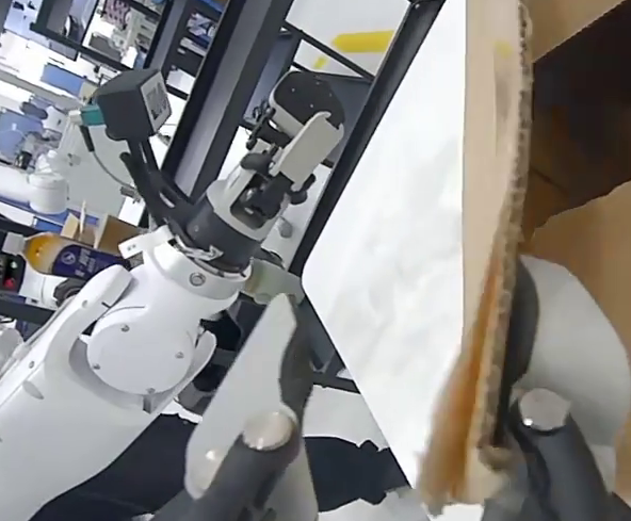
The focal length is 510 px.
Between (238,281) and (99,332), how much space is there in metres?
0.103

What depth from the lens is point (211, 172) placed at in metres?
0.738

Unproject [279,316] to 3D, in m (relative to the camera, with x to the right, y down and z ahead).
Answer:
(-0.008, 0.014, 0.113)

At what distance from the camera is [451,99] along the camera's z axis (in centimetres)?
54.4

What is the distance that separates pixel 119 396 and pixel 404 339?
0.240 meters

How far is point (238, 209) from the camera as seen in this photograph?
0.371m

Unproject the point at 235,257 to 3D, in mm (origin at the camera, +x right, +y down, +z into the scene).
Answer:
(-60, 4, 396)

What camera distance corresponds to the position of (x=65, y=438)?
43.3 cm

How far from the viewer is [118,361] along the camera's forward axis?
0.417 metres

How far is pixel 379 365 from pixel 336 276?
165 millimetres

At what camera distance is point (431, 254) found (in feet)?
1.600

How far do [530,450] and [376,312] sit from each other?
0.460 metres

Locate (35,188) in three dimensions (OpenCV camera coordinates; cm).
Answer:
(-68.7, -16.4, 140.5)

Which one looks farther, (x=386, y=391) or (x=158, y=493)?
(x=158, y=493)

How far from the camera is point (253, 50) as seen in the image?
0.704 metres

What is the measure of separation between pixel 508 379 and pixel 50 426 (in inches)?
16.88

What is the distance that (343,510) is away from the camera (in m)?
1.351

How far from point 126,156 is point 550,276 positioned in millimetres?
341

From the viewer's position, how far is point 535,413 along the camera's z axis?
2.98 inches
